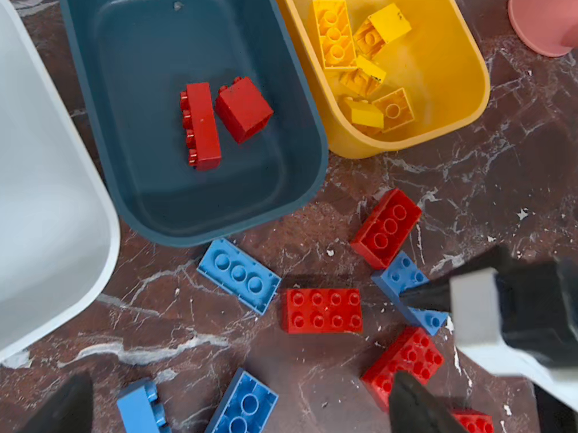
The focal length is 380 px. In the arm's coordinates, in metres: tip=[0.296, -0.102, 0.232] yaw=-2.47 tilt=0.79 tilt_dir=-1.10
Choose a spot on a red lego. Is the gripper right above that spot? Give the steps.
Red lego: pixel (385, 229)
Where the gripper would land: (182, 337)
Gap right in the picture ≈ 0.177 m
Gap up in the picture ≈ 0.081 m
Picture right, in the arm's axes = (cos(yaw), sin(yaw)) = (cos(-2.47), sin(-2.47)) = (-0.783, -0.622)
Picture up, in the arm's axes = (-sin(yaw), cos(yaw)) = (0.622, -0.783)
Move = gap right × picture right + gap up × picture up = 0.177 × (-0.783, -0.622) + 0.081 × (0.622, -0.783) = (-0.088, -0.174) m
Goal = tip + move = (0.296, -0.102) + (-0.088, -0.174) = (0.208, -0.276) m
Distance to move = √((-0.088)² + (-0.174)²) = 0.195 m
Lined up (within 0.02 m)? 0.195 ≥ 0.02, so no
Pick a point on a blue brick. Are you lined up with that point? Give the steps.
Blue brick: pixel (240, 417)
Where the gripper would land: (182, 337)
Gap right in the picture ≈ 0.043 m
Gap up in the picture ≈ -0.051 m
Picture right, in the arm's axes = (cos(yaw), sin(yaw)) = (cos(-2.47), sin(-2.47)) = (-0.783, -0.622)
Picture up, in the arm's axes = (-sin(yaw), cos(yaw)) = (0.622, -0.783)
Move = gap right × picture right + gap up × picture up = 0.043 × (-0.783, -0.622) + (-0.051) × (0.622, -0.783) = (-0.065, 0.013) m
Goal = tip + move = (0.296, -0.102) + (-0.065, 0.013) = (0.231, -0.089) m
Distance to move = √((-0.065)² + 0.013²) = 0.066 m
Lined up (within 0.02 m)? 0.066 ≥ 0.02, so no
